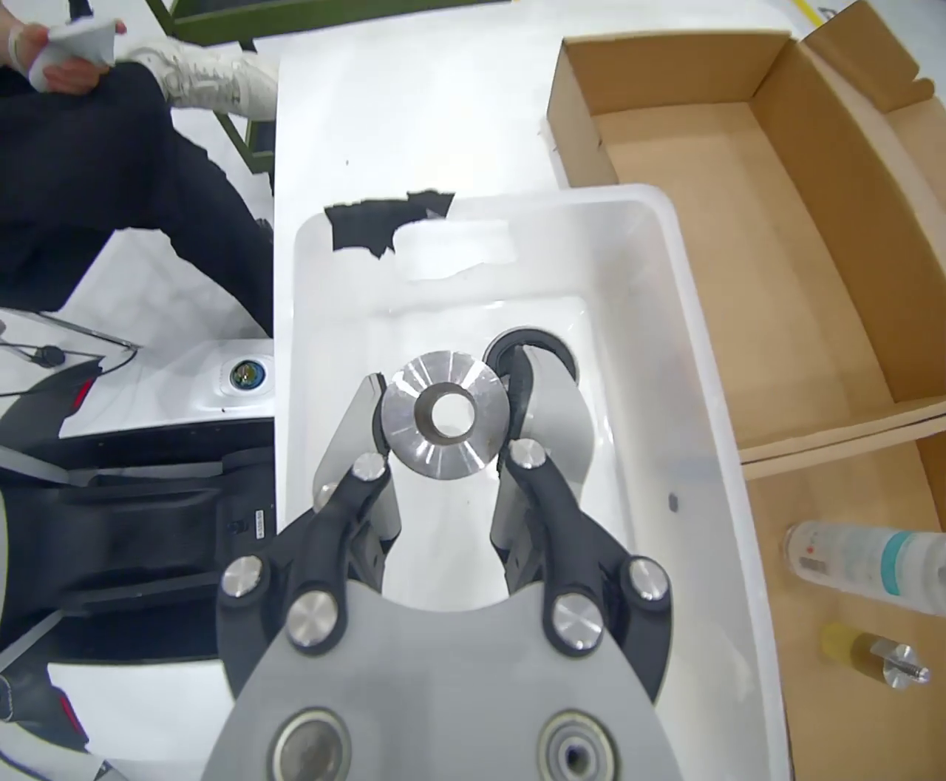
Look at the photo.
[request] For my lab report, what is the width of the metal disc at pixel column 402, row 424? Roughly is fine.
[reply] The metal disc at pixel column 402, row 424 has a width of 4 centimeters.
